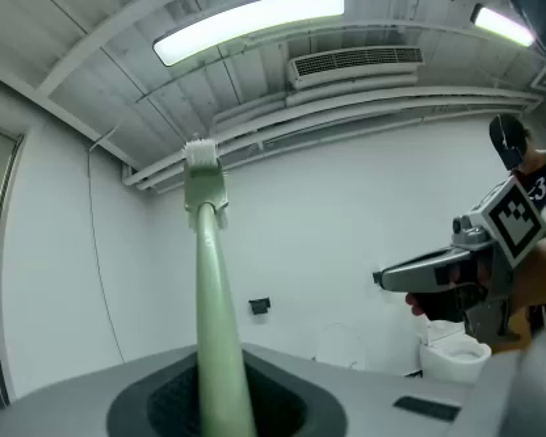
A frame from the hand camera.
[request] Which object, the point at (x=175, y=89) or the point at (x=247, y=89), has more distance to the camera?
[reply] the point at (x=247, y=89)
[request] Is the point at (x=235, y=179) nearer to the point the photo was taken from than the point at (x=376, y=239)? Return a boolean.
[reply] false
[request] what's the real distance the point at (x=235, y=179) to the point at (x=313, y=152)
Give it in meters.
[reply] 0.84 m
[request] At what distance from the camera does the point at (x=313, y=152) appear, in meters?
[reply] 2.10 m
[request] How far off is the point at (x=389, y=193) from whoever took this picture, in meters?
[reply] 1.90 m
[request] How far from the point at (x=247, y=89) is the point at (x=239, y=282), in meters?
[reply] 1.79 m
